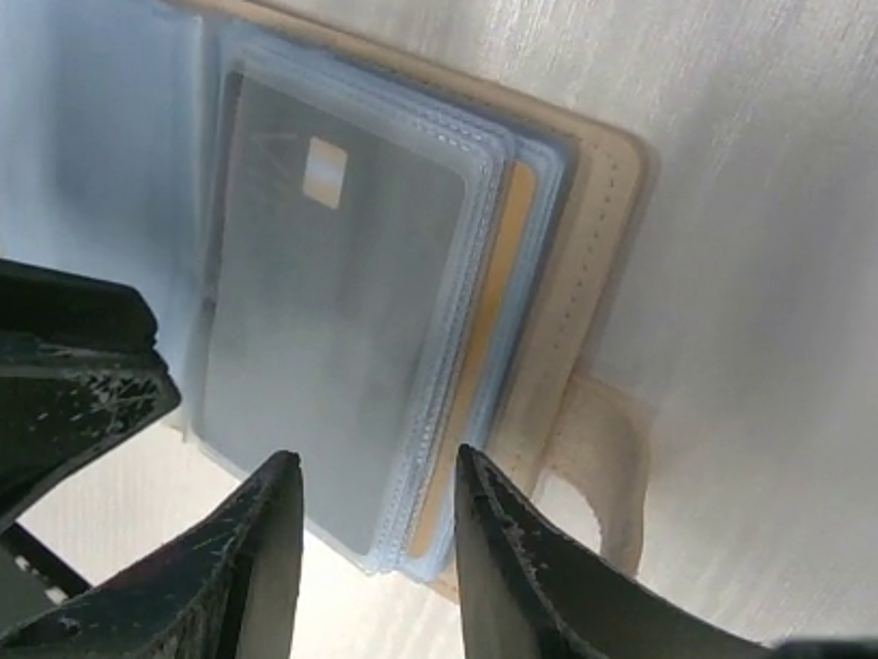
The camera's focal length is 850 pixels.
| axial distance tip to the card holder located at (121, 72) (m) | 0.077 |
| forward end effector travel left to the plain grey credit card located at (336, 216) (m) | 0.037 |
| the card holder located at (121, 72) offset from gripper (L/R) (m) | left by 0.054 |
